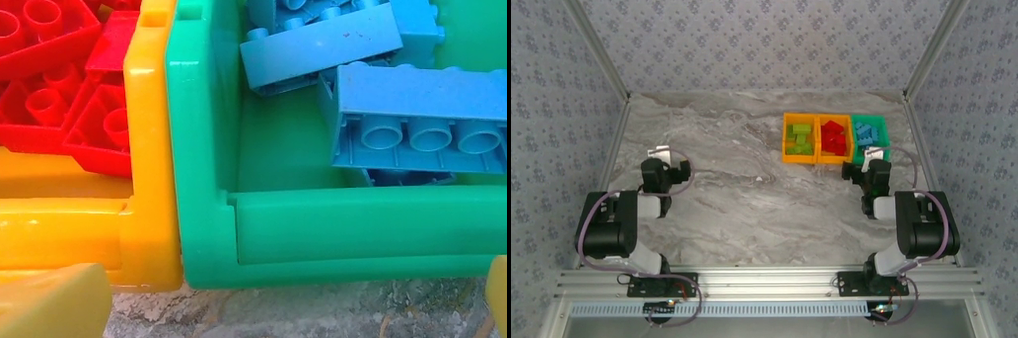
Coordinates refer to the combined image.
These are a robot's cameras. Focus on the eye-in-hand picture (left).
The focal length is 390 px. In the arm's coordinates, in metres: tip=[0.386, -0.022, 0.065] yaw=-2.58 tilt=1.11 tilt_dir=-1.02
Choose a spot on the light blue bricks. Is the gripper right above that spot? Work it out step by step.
Light blue bricks: at (440, 118)
Going straight down, the gripper lands at: (296, 324)
Error right in the image ≈ 0.042 m
Error up in the image ≈ 0.044 m
Image right, in the arm's axes = (cos(yaw), sin(yaw)) = (cos(-2.58), sin(-2.58)) = (-0.846, -0.533)
Image up, in the arm's axes = (-sin(yaw), cos(yaw)) = (0.533, -0.846)
Move = error right * image right + error up * image up = 0.042 * (-0.846, -0.533) + 0.044 * (0.533, -0.846) = (-0.012, -0.060) m
New position = tip + move = (0.386, -0.022) + (-0.012, -0.060) = (0.374, -0.082) m
Length of the move = sqrt((-0.012)^2 + (-0.060)^2) = 0.061 m
Lined up (within 0.02 m)? 0.061 >= 0.02, so no
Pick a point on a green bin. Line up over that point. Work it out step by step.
Green bin: at (372, 232)
Going straight down, the gripper lands at: (296, 324)
Error right in the image ≈ 0.020 m
Error up in the image ≈ 0.016 m
Image right, in the arm's axes = (cos(yaw), sin(yaw)) = (cos(-2.58), sin(-2.58)) = (-0.846, -0.533)
Image up, in the arm's axes = (-sin(yaw), cos(yaw)) = (0.533, -0.846)
Move = error right * image right + error up * image up = 0.020 * (-0.846, -0.533) + 0.016 * (0.533, -0.846) = (-0.008, -0.024) m
New position = tip + move = (0.386, -0.022) + (-0.008, -0.024) = (0.378, -0.046) m
Length of the move = sqrt((-0.008)^2 + (-0.024)^2) = 0.025 m
Lined up to begin with (within 0.02 m)? 0.025 >= 0.02, so no
